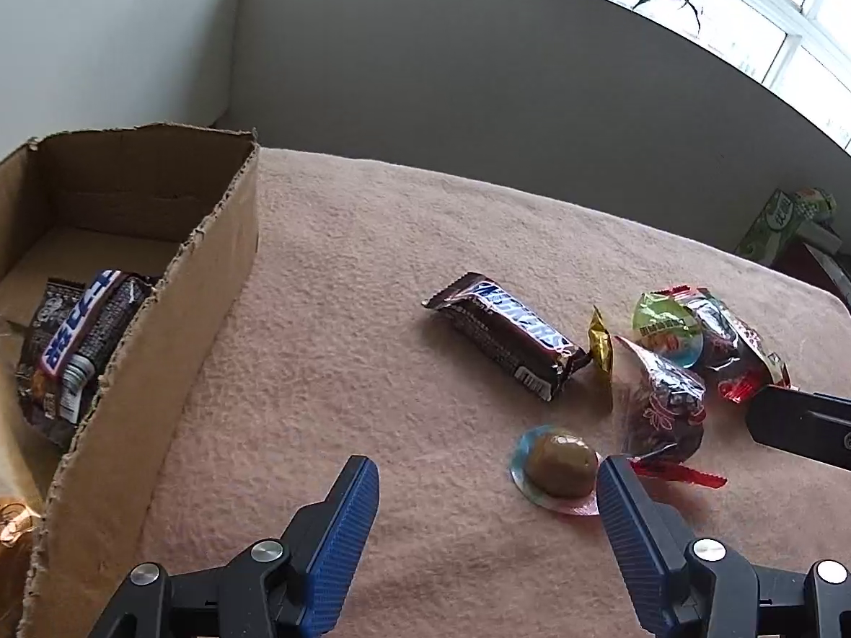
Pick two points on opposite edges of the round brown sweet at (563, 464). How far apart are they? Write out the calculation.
True size ≈ 2.4 cm
Opposite edges: (549, 494), (577, 437)
Size in the image = sqrt((577 - 549)^2 + (494 - 437)^2) = 64 px
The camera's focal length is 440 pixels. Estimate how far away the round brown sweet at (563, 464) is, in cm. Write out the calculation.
Distance from the camera = focal length * true size / size in the image = 440 * 2.4 / 64 = 16.5 cm
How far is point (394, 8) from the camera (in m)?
0.50
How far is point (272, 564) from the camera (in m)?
0.07
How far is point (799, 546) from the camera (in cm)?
17.4
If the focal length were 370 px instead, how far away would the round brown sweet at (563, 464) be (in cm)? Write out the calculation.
Distance from the camera = focal length * true size / size in the image = 370 * 2.4 / 64 = 13.9 cm
